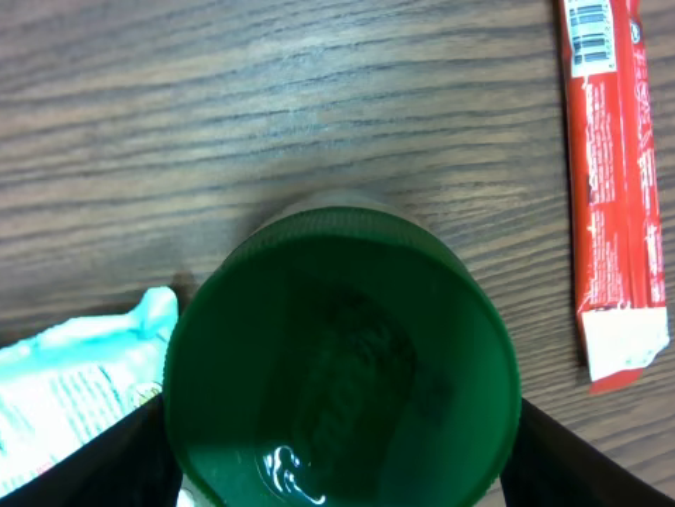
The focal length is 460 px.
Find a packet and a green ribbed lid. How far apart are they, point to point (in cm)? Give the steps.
Packet: pixel (618, 238), depth ≈ 16.0 cm
Green ribbed lid: pixel (342, 393), depth ≈ 8.2 cm
Offset in the image plane ≈ 10.1 cm
Depth offset = 16.0 - 8.2 = 7.8 cm
Total distance = √(offset in the image plane² + depth offset²) = √(10.1² + 7.8²) = 12.8 cm
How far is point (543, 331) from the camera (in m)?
0.17
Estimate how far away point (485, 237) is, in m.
0.17
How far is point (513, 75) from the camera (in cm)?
15.8
